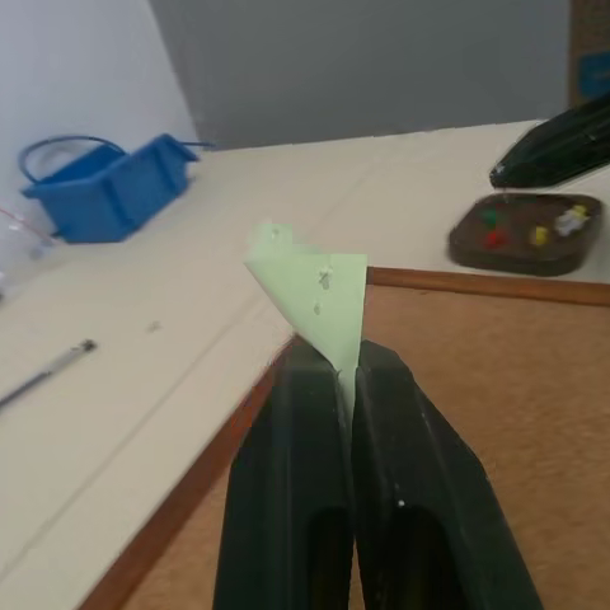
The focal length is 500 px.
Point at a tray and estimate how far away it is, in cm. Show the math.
Position in the image: (521, 263)
Endpoints: (452, 229), (594, 237)
Size in the image = sqrt((594 - 452)**2 + (237 - 229)**2) = 142 px
True size ~ 9.3 cm
Distance from the camera = focal length * true size / size in the image = 500 * 9.3 / 142 = 32.7 cm
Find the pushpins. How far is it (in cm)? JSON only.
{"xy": [494, 237], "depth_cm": 35.1}
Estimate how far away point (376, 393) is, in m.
0.072
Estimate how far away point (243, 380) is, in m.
0.327
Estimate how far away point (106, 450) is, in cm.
31.3
